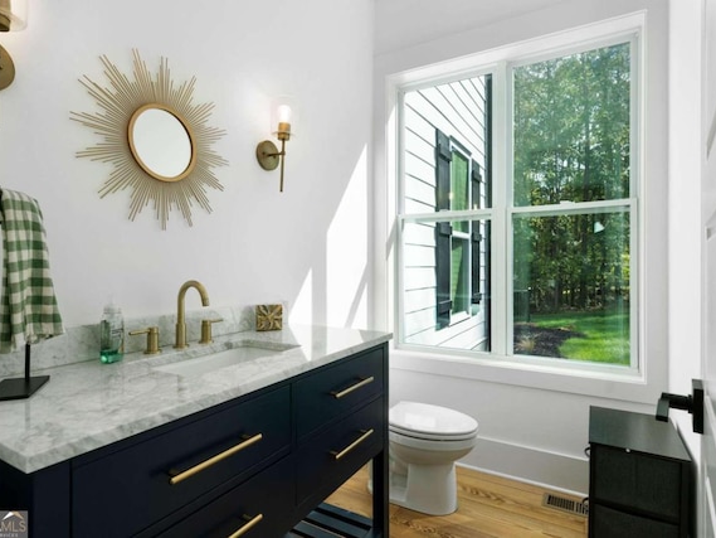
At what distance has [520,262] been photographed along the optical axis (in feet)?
8.66

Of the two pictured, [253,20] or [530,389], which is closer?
[253,20]

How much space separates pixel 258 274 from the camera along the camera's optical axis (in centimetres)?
202

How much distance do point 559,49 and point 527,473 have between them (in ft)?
8.08

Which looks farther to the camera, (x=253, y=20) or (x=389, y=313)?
(x=389, y=313)

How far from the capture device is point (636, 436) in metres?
1.72

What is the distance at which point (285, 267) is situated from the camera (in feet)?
7.17

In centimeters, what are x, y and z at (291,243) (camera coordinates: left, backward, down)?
(35, -223, -13)

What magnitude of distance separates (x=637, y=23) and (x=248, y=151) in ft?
6.99

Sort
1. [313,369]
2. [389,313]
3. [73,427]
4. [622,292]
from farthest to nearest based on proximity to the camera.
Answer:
1. [389,313]
2. [622,292]
3. [313,369]
4. [73,427]

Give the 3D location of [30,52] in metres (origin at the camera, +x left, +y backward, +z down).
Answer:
(0.96, -1.21, -0.63)

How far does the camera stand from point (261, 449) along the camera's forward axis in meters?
1.13

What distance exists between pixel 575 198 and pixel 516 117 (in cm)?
63

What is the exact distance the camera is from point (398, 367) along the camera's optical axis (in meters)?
2.83

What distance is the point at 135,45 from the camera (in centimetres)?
149

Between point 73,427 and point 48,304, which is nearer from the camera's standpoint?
point 73,427

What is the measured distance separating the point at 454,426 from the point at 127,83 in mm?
1970

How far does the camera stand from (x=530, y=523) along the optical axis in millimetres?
2021

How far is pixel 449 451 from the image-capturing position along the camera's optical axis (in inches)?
76.1

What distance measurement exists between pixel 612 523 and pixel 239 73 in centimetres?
242

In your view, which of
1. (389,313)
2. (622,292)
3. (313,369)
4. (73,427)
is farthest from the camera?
(389,313)

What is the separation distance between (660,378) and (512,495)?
3.15ft

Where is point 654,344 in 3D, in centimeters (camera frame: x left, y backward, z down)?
(-149, -215, 38)
